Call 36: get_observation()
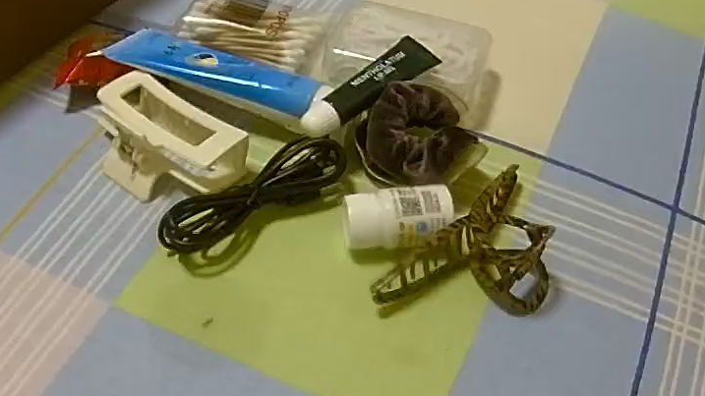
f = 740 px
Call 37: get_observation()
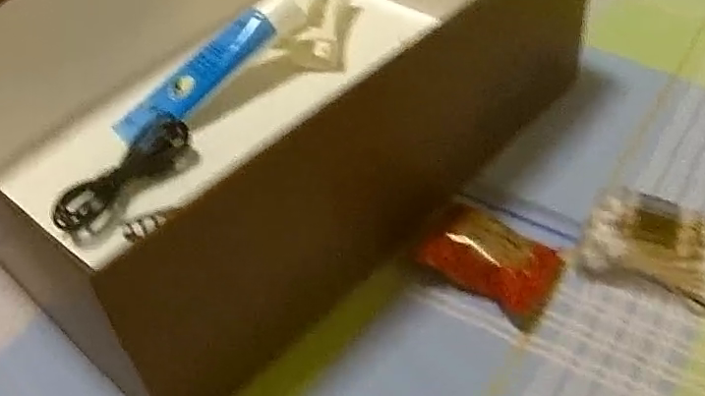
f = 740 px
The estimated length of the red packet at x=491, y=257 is 6.3 centimetres.
